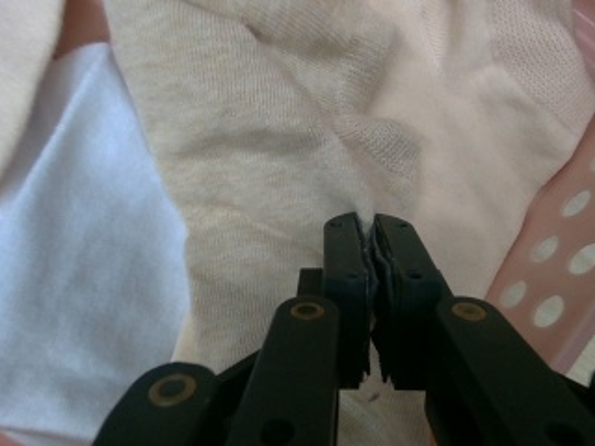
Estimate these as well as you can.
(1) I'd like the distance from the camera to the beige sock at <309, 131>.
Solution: 10.3 cm.
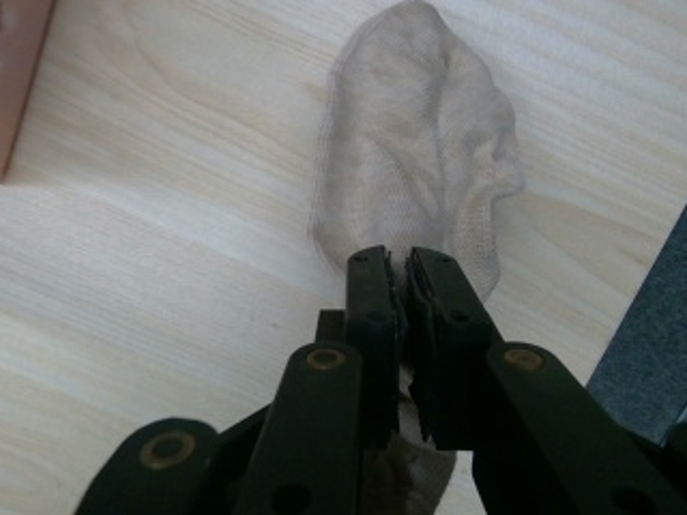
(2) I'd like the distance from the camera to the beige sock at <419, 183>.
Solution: 14.2 cm.
